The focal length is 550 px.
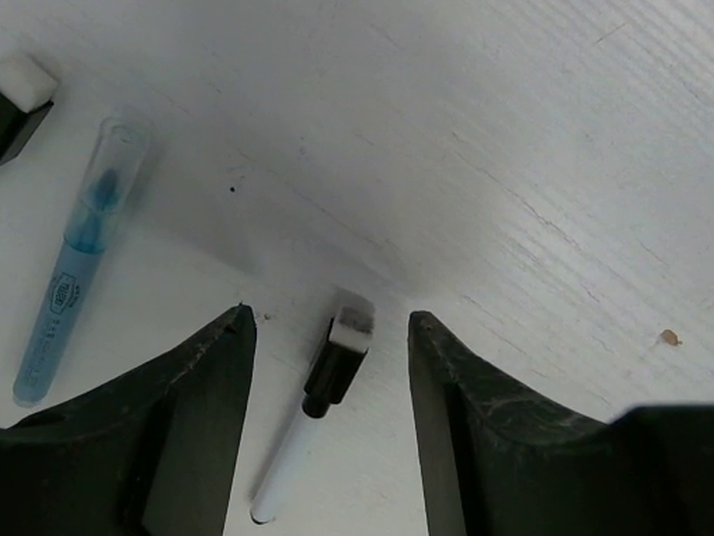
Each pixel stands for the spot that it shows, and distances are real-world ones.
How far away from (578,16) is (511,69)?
1.7 centimetres

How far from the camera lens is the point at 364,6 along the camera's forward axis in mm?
121

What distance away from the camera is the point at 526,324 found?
161 mm

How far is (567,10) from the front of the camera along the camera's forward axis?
4.60 inches

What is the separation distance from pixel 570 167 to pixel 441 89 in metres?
0.04

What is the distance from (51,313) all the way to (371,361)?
0.330 feet

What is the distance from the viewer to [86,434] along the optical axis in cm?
6.6

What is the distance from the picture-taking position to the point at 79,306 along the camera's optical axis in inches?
6.71

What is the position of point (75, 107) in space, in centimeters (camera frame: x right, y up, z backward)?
(-7.4, 4.2, -14.1)

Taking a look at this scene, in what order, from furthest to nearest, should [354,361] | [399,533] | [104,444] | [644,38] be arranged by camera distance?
[399,533] > [354,361] > [644,38] > [104,444]

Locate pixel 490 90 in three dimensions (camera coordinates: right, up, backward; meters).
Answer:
(0.031, 0.041, -0.128)

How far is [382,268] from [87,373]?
0.379 ft

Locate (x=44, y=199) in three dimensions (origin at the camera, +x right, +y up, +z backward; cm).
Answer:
(-9.1, 2.0, -15.7)

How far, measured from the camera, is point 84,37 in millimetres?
131

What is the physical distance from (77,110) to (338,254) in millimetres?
79

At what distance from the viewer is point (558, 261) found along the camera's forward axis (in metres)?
0.15

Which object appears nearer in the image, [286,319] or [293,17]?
[293,17]

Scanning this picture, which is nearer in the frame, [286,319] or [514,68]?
[514,68]

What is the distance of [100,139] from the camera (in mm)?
136

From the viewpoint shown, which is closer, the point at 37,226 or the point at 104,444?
the point at 104,444

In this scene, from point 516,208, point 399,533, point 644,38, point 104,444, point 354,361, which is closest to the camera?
point 104,444

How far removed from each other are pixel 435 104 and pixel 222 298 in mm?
86

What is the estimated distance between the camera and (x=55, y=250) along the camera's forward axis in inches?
6.55
